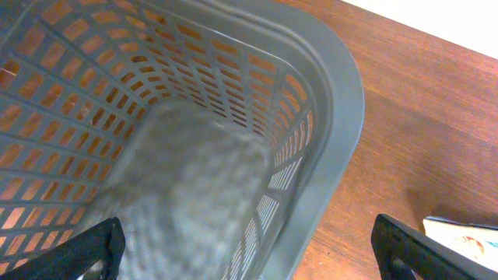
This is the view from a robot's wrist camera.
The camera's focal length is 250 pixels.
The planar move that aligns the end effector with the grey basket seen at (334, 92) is 2 inches to the right and 1 inch up.
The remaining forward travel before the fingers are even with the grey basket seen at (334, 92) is 3 inches.
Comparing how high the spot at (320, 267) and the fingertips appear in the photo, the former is lower.
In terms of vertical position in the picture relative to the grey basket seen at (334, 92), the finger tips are further down.
